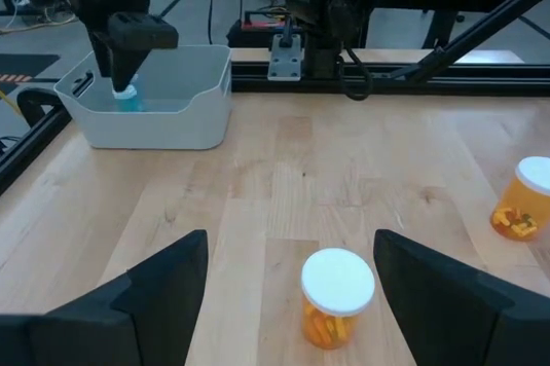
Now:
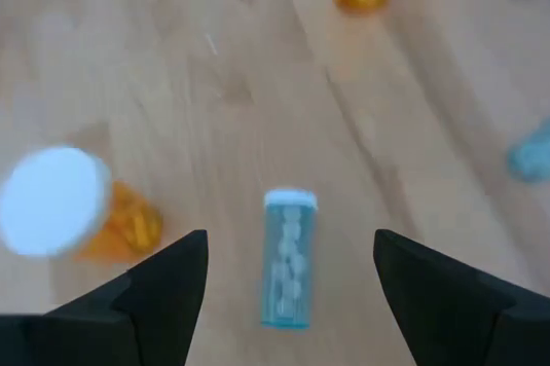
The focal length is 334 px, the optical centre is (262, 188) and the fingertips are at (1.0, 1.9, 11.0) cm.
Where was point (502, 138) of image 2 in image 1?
out of view
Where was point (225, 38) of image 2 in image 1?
[410, 220]
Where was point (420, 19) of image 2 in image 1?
out of view
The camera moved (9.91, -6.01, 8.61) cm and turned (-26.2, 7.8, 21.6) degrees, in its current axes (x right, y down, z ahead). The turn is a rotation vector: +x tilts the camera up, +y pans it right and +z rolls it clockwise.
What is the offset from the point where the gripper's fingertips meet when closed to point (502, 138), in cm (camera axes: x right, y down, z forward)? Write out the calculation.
Match in image 1: out of view, so can't triangulate
Depth by eye ≈ 17.6 cm
Right of the camera ≈ 12.8 cm
Down from the camera ≈ -2.7 cm
From the fingertips = (right, down, depth) - fingertips = (12.8, -2.7, 17.6) - (1.0, 1.9, 11.0) = (11.8, -4.6, 6.6) cm
Between the fingers? no
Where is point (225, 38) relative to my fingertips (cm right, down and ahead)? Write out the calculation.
Match in image 1: (410, 220)
Lens distortion: small
Corrected for the turn = (410, 220) rotated by (26.2, -7.8, -21.6) degrees = (342, 14)
Shift in x = 342 - 225 = 117 px
Pixels from centre = 342 - 262 = 80 px
Depth = (focal length · move right - pixels from centre · move ahead) / shift = (334 · 9.91 - 80 · 8.61) / 117 = (3309.94 - 688.8) / 117 = 2621.14 / 117 = 22.4 cm
Right of the camera = (x - centre x) · depth / focal length = (225 - 262) · 22.4 / 334 = -2.5 cm
Down from the camera = (y - centre y) · depth / focal length = (38 - 188) · 22.4 / 334 = -10.1 cm
From the fingertips = (right, down, depth) - fingertips = (-2.5, -10.1, 22.4) - (1.0, 1.9, 11.0) = (-3.5, -12.0, 11.4) cm
Between the fingers? no
